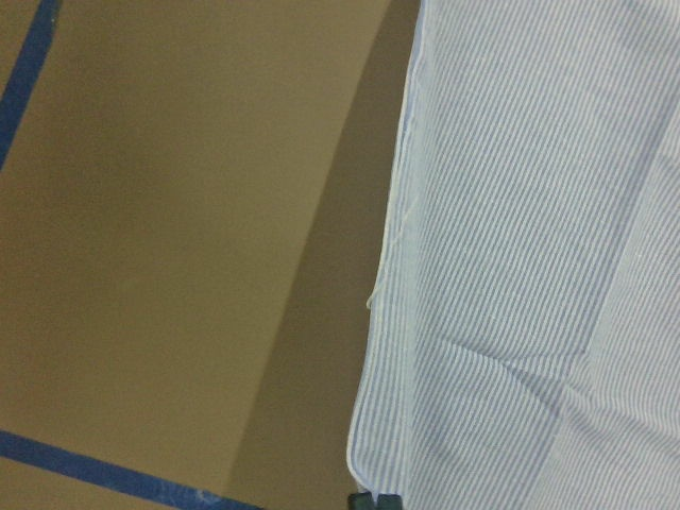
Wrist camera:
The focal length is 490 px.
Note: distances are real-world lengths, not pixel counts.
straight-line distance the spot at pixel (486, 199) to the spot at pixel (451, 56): 6cm.
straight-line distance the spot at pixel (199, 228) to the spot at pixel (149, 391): 7cm.
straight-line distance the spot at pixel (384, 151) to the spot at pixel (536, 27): 9cm.
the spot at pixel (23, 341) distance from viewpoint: 20cm.
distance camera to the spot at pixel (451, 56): 22cm.
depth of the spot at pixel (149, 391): 20cm.
